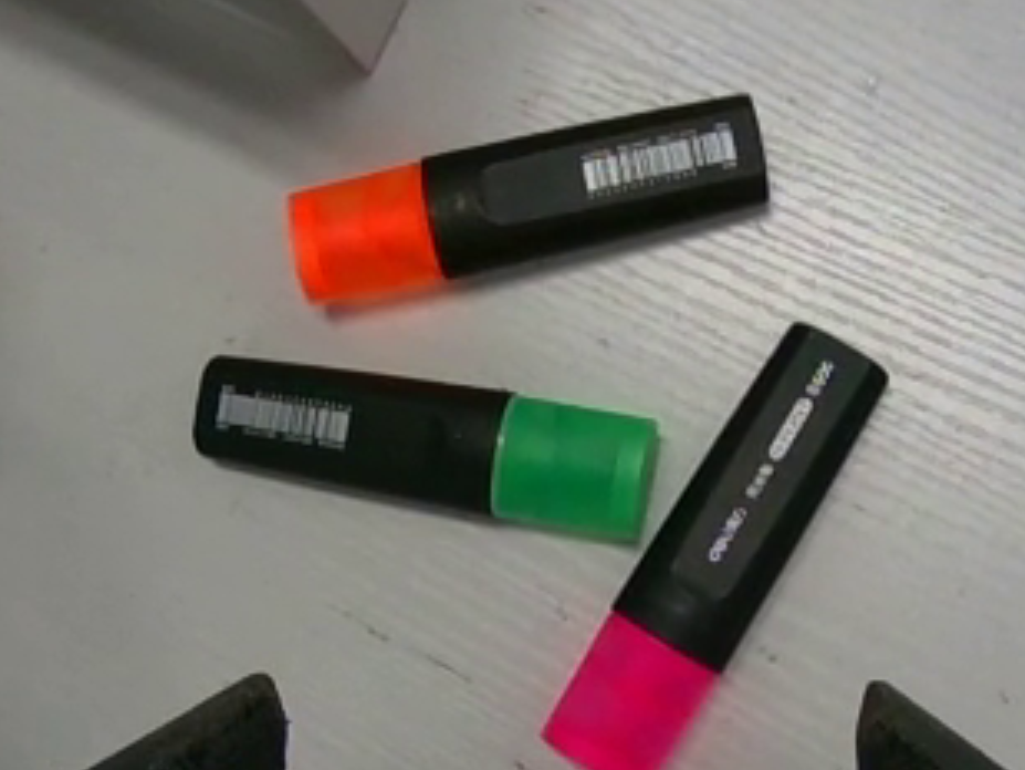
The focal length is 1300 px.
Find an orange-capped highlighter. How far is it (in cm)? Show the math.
Pixel: (403, 230)
Endpoints: (297, 256), (760, 139)
Apparent size = √((760 − 297)² + (256 − 139)²) = 478 px
Real size ≈ 10.4 cm
Distance from the camera = focal length × real size ÷ apparent size = 1300 × 10.4 ÷ 478 = 28.3 cm
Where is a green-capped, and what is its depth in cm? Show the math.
Pixel: (572, 462)
Endpoints: (499, 455), (653, 482)
Apparent size = √((653 − 499)² + (482 − 455)²) = 156 px
Real size ≈ 3.3 cm
Distance from the camera = focal length × real size ÷ apparent size = 1300 × 3.3 ÷ 156 = 27.5 cm
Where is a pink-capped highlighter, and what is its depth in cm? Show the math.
Pixel: (691, 602)
Endpoints: (665, 526), (770, 590)
Apparent size = √((770 − 665)² + (590 − 526)²) = 123 px
Real size ≈ 2.6 cm
Distance from the camera = focal length × real size ÷ apparent size = 1300 × 2.6 ÷ 123 = 27.5 cm
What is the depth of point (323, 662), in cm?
30.1
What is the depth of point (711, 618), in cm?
27.1
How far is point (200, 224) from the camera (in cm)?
30.6
